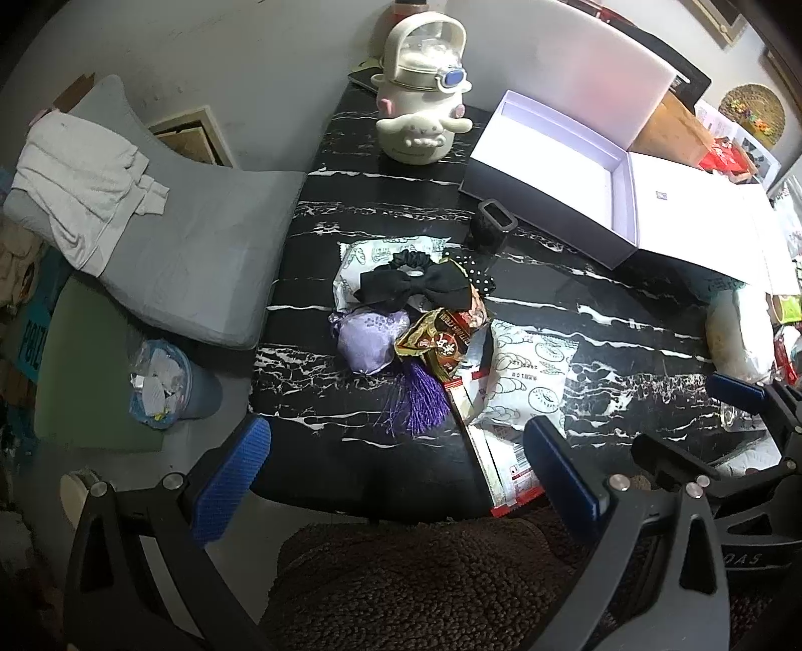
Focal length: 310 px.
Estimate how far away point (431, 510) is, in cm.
27.8
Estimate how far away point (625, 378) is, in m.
0.329
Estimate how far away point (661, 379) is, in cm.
32.9
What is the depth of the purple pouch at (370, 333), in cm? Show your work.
Real size ≈ 5.9 cm
Edges: (369, 374), (372, 310)
Size in the image = sqrt((372 - 369)^2 + (374 - 310)^2) = 64 px
Distance from the camera = focal length * real size / size in the image = 310 * 5.9 / 64 = 28.6 cm
